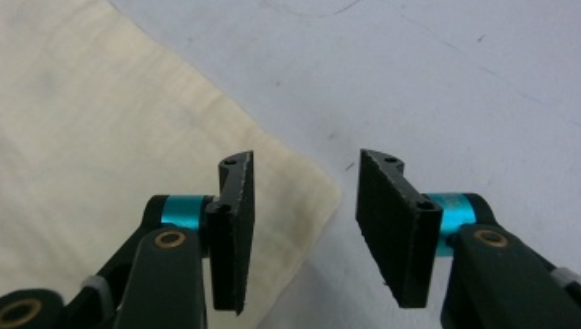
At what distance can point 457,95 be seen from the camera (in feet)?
0.495

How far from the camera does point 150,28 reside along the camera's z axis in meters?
0.167

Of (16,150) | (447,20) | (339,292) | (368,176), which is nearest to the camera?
(368,176)

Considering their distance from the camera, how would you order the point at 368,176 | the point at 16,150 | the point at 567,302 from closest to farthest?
1. the point at 567,302
2. the point at 368,176
3. the point at 16,150

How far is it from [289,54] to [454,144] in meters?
0.080

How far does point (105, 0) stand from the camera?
175mm

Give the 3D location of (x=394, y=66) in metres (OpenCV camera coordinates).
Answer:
(0.045, -0.043, 0.157)

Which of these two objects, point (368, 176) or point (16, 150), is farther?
point (16, 150)

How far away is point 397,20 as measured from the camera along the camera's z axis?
167 mm

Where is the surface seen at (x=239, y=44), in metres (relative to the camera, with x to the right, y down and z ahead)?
(-0.024, -0.056, 0.163)

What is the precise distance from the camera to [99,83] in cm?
15.5

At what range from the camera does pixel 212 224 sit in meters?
0.072

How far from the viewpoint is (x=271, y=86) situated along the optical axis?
0.154 meters

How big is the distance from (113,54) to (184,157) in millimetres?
67

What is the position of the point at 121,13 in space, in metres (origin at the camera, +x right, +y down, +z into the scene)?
(-0.085, -0.076, 0.171)

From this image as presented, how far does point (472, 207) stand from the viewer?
3.12 inches

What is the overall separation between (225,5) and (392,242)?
144mm

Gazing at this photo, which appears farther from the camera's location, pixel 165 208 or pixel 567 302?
pixel 165 208

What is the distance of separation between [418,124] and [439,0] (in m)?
0.069

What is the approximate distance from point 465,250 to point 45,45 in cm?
19.6

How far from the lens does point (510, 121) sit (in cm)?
14.6

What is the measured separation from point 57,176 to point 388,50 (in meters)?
0.152

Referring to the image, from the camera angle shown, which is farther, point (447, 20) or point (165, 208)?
point (447, 20)
